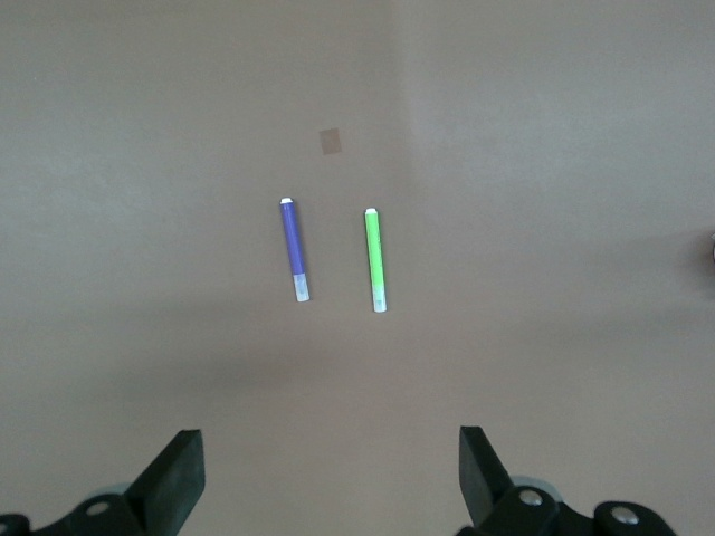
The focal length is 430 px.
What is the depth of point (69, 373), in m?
0.580
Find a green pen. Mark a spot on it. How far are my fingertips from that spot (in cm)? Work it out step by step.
Where the fingertips would meet: pixel (333, 436), depth ≈ 16.4 cm
Green pen: pixel (377, 257), depth ≈ 55.2 cm
Ahead = object depth - fingertip depth = 55.2 - 16.4 = 38.8 cm
Right of the fingertips ≈ 3.1 cm
Down from the fingertips ≈ -8.2 cm
Distance = sqrt(ahead^2 + right^2 + down^2) = sqrt(38.8^2 + 3.1^2 + (-8.2)^2) = 39.8 cm
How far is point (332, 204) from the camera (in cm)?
55.1
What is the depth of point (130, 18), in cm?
52.0
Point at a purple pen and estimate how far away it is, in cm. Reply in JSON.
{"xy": [294, 248], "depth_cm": 55.2}
